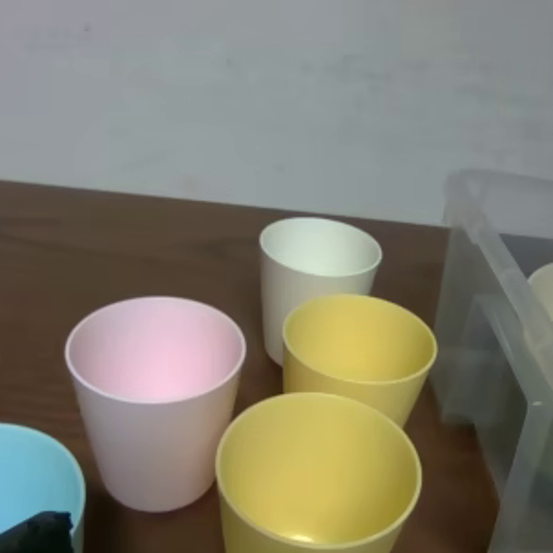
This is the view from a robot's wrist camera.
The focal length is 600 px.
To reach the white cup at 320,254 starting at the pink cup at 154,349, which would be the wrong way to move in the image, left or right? left
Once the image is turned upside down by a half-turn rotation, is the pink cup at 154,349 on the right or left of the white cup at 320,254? right
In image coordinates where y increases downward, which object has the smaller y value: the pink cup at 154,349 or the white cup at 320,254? the white cup
